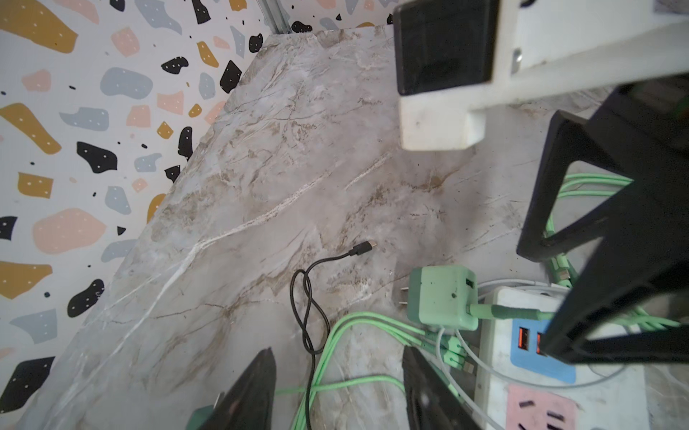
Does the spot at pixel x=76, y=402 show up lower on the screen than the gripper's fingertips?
Yes.
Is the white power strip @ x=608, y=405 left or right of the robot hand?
Right.
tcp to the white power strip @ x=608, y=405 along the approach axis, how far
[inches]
About 0.6 in.
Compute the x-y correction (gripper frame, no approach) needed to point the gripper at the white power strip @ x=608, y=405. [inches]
6.0 in to the right / 2.3 in down.
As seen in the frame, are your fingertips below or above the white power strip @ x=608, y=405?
Above.
